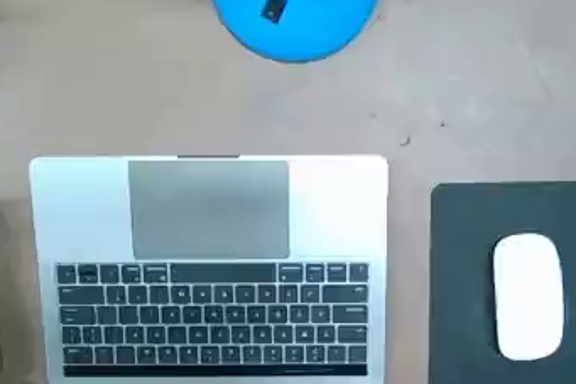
Looking at this picture, how long is the white mouse?
[a] 6 centimetres [b] 4 centimetres [c] 8 centimetres [d] 11 centimetres
d
With the gripper opened to 4 centimetres, will the white mouse fit between the fingers?
[a] No [b] Yes
a
From the camera, how far is the white mouse?
[a] 56 centimetres [b] 100 centimetres
a
